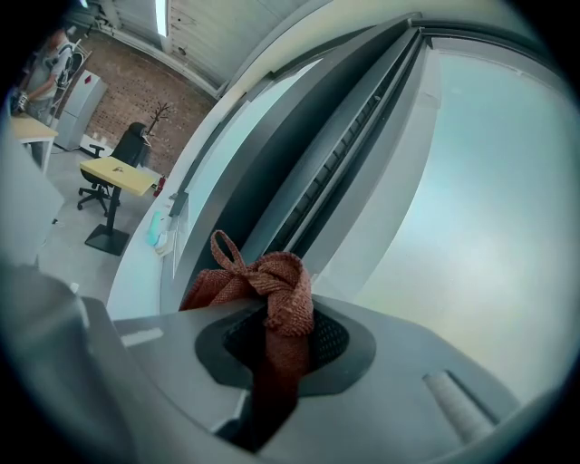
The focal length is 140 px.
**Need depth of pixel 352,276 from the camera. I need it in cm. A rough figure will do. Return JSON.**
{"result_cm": 13}

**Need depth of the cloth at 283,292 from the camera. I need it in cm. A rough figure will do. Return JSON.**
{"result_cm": 8}

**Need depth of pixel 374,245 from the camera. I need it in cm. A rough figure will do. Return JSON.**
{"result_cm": 13}

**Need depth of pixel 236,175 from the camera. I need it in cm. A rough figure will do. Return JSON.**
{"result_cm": 12}

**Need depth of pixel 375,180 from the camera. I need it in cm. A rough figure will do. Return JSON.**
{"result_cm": 14}

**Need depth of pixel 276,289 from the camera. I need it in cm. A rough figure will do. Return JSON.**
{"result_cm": 8}

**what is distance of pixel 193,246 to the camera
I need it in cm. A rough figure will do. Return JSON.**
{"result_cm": 14}

